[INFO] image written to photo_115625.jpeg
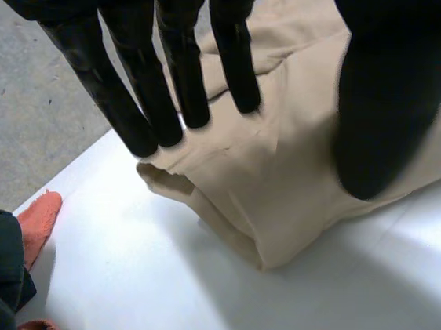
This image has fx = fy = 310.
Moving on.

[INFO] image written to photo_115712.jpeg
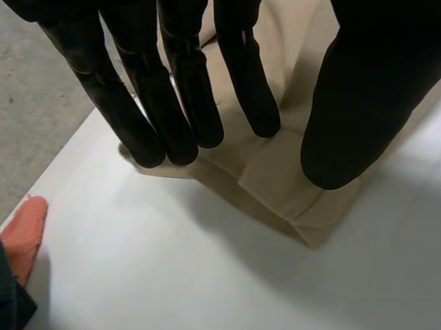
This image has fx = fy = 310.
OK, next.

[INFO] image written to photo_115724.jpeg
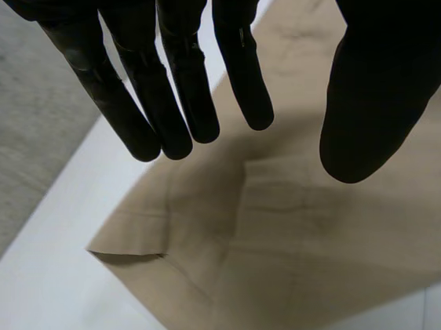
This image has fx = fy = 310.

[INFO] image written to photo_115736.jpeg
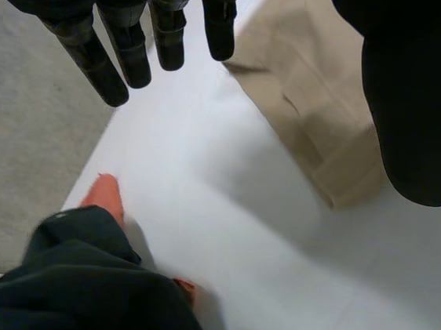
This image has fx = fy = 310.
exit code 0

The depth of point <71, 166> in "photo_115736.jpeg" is 59.9 centimetres.
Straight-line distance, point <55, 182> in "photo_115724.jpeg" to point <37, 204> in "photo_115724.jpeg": 4.3 centimetres.
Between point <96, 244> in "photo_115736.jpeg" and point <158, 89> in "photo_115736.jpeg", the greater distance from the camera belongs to point <158, 89> in "photo_115736.jpeg".
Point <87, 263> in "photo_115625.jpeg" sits 26.1 centimetres from the camera.
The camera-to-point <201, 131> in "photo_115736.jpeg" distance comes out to 35.5 centimetres.
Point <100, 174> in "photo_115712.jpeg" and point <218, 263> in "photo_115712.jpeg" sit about 22.3 centimetres from each other.
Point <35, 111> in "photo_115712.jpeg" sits 50.9 centimetres from the camera.
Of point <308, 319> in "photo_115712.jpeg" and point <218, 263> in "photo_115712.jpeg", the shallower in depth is point <308, 319> in "photo_115712.jpeg".
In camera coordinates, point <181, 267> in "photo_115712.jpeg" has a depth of 16.6 centimetres.
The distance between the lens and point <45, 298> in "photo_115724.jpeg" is 31.4 centimetres.
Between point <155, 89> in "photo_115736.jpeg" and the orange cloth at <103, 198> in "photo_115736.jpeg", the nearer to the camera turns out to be the orange cloth at <103, 198> in "photo_115736.jpeg".
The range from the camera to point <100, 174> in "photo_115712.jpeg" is 33.0 centimetres.
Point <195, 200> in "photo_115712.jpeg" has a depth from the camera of 19.6 centimetres.
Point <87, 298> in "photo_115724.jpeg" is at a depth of 27.2 centimetres.
